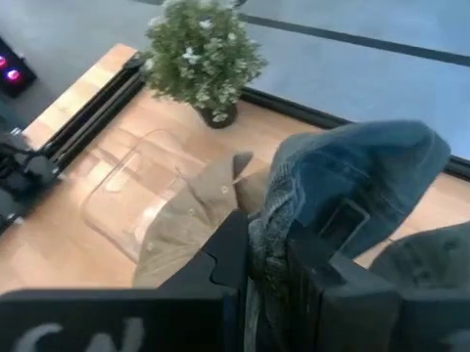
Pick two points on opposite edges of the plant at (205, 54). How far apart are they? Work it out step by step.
Actual size: about 16.7 cm
Edges: (148, 31), (256, 76)
Size in pixels = sqrt((256 - 148)^2 + (76 - 31)^2) = 117 px
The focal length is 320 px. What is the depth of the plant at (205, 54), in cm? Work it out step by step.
Distance from the camera = focal length * actual size / size in pixels = 320 * 16.7 / 117 = 45.7 cm
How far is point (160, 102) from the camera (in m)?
0.671
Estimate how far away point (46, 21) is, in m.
2.914
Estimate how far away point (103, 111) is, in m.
0.675
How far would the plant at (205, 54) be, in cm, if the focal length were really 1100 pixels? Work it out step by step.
Distance from the camera = focal length * actual size / size in pixels = 1100 * 16.7 / 117 = 157.0 cm
